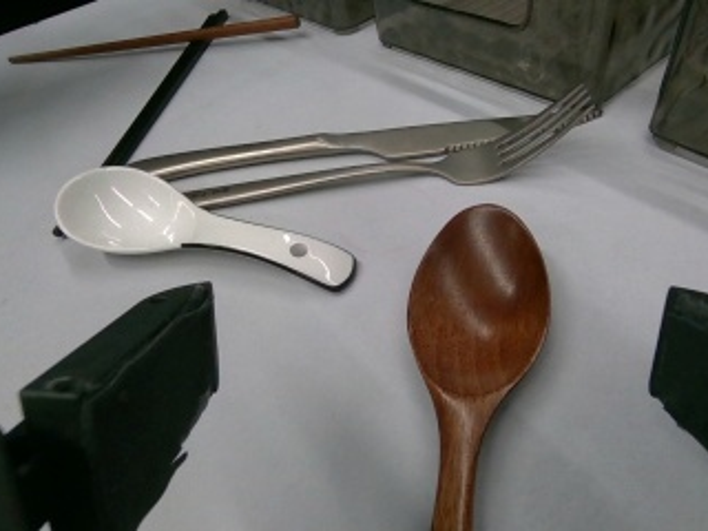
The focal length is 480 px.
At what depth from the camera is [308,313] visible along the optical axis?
0.547 feet

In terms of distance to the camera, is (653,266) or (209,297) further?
(653,266)

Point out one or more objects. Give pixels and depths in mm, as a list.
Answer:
- steel fork (448, 167): 198 mm
- steel knife (359, 142): 221 mm
- white ceramic soup spoon (182, 226): 196 mm
- dark brown wooden spoon (479, 304): 141 mm

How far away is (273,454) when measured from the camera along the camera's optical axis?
0.136 metres

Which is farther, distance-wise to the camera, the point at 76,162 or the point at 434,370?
the point at 76,162

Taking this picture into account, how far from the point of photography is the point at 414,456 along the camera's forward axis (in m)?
0.126

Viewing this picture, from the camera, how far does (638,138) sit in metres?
0.189

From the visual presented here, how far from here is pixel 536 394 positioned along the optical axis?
129 mm

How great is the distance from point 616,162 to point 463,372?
0.115 m

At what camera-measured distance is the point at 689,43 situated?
0.154 m

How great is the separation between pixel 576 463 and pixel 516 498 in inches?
0.69

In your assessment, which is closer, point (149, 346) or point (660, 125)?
point (149, 346)

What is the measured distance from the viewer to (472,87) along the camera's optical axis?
0.239m

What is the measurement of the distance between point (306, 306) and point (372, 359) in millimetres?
33

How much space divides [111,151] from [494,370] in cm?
24.6

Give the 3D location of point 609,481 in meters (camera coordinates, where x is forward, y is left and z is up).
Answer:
(0.111, -0.061, -0.052)

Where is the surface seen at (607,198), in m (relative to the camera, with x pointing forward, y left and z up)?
(0.171, -0.094, 0.025)

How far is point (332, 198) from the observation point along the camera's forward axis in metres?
0.205
